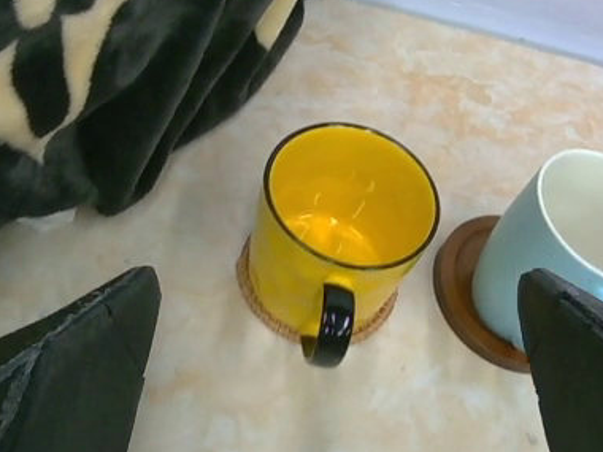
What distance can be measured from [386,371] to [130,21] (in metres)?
0.226

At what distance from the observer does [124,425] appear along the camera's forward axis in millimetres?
131

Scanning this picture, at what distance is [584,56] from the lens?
575 mm

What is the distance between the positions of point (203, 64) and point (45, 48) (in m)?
0.119

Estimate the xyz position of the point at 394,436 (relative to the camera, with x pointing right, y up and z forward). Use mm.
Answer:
(50, -113, 333)

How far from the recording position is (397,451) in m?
0.329

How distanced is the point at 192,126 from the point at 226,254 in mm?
85

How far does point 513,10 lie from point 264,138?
0.305 m

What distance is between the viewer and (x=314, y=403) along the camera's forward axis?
0.334 metres

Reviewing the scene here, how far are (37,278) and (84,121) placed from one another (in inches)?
3.68

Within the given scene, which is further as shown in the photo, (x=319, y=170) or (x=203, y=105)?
(x=203, y=105)

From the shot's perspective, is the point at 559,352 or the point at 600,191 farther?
the point at 600,191

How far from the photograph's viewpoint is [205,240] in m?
0.375

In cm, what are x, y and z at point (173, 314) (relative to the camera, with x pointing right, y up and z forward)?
(-7.0, -4.8, 34.5)

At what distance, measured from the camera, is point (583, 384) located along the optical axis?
10.8 centimetres

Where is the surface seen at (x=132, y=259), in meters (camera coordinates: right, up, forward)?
(-0.096, -0.019, 0.358)

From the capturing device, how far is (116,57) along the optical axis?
0.265 m

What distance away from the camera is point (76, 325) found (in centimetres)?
10.9

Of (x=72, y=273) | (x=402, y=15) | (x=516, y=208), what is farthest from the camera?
(x=402, y=15)

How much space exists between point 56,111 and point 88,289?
0.125 meters

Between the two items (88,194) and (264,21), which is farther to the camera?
(264,21)

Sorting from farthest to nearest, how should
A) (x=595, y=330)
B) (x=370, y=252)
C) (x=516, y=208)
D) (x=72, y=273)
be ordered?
(x=370, y=252) → (x=72, y=273) → (x=516, y=208) → (x=595, y=330)

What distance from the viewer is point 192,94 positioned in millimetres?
347
